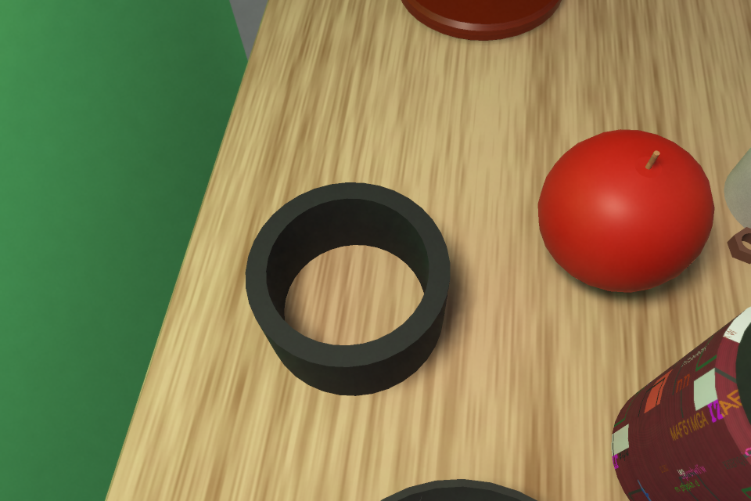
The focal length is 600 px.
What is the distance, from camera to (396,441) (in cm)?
28.6

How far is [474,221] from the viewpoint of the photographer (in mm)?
342

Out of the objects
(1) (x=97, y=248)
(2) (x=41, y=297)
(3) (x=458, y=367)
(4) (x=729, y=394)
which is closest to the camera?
(4) (x=729, y=394)

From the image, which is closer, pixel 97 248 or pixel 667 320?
pixel 667 320

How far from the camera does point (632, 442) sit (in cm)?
24.9

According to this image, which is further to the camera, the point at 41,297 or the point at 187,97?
the point at 187,97

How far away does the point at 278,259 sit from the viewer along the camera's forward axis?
298 millimetres

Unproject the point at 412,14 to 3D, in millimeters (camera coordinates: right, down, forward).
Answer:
(26, -165, 418)

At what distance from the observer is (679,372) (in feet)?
0.716

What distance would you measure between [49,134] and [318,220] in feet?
0.857

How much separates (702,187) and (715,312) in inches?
3.14

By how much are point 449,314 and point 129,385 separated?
0.417 meters

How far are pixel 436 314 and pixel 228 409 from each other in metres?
0.117

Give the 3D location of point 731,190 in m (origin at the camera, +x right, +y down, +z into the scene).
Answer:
(0.200, -0.034, 0.335)

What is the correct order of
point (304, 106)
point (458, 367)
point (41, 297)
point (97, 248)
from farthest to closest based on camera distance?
point (97, 248)
point (41, 297)
point (304, 106)
point (458, 367)

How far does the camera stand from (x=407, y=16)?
423 mm

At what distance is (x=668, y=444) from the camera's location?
216mm

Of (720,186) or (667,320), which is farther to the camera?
(720,186)

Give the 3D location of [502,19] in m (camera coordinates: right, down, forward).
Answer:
(0.085, -0.154, 0.398)

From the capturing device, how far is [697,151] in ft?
1.176

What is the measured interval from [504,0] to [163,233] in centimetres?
42.2

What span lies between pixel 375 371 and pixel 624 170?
14.3cm

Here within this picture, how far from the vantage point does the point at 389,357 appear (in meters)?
0.257
